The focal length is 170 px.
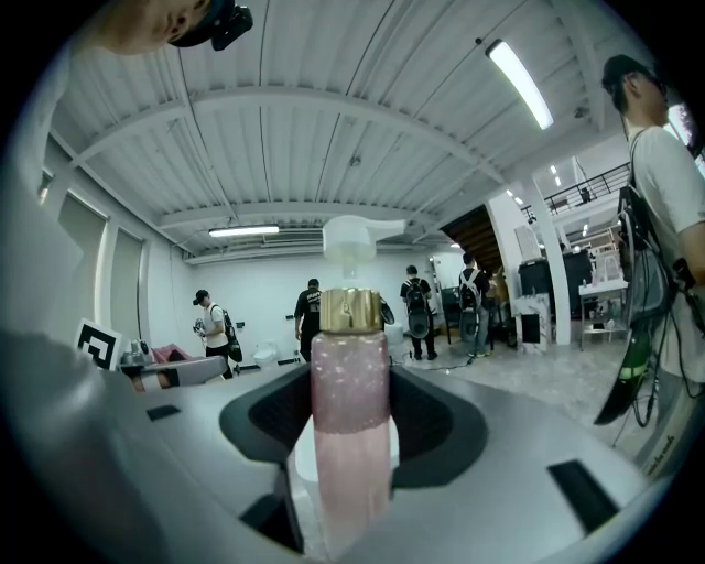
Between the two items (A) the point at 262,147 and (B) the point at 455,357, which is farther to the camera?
(B) the point at 455,357

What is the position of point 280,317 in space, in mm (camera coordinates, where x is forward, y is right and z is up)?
(3651, -1753, -809)

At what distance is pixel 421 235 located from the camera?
4.297 meters

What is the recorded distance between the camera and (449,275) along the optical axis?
5.487 metres

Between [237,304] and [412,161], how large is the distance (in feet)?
14.375

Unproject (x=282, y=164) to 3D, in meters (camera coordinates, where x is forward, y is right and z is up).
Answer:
(1.721, -0.907, 1.473)

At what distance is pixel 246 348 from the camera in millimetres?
3247

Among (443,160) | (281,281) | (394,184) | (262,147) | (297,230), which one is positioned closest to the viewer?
(262,147)

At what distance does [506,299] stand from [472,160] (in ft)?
8.680

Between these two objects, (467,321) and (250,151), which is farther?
(467,321)

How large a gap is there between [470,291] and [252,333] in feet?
14.147

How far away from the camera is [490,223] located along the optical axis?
3.264 metres

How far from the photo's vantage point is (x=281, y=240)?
326.6cm

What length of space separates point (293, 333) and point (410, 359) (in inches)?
102.95

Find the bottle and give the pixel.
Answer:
[349,386]

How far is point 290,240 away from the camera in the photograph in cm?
333.1

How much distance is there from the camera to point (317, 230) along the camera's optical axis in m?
3.373

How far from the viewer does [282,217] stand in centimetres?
292.9
